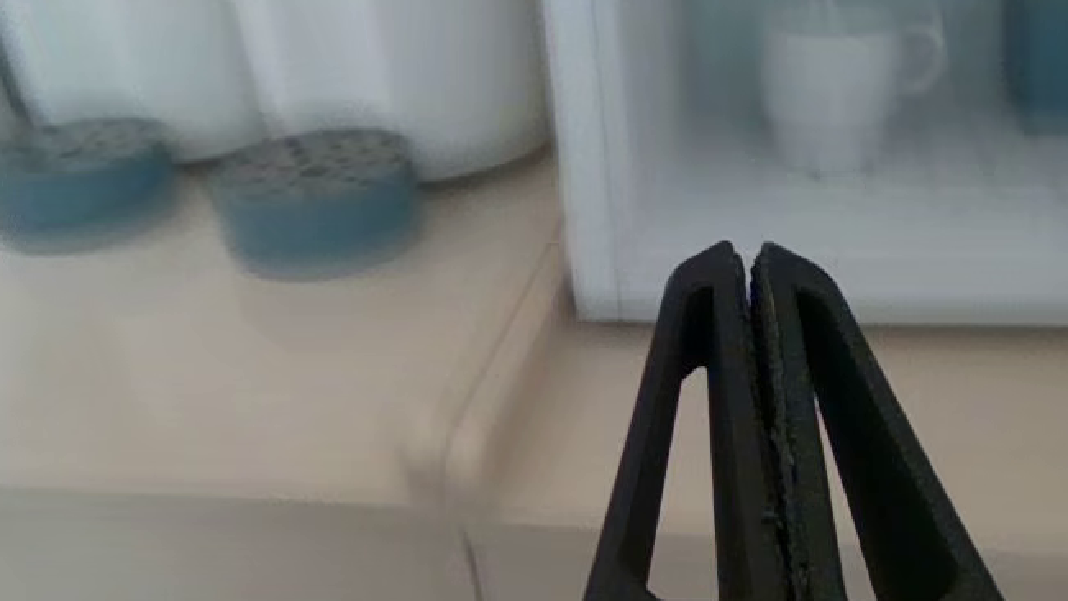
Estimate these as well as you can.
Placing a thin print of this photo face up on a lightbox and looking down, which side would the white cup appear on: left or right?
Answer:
Right.
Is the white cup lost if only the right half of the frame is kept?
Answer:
No.
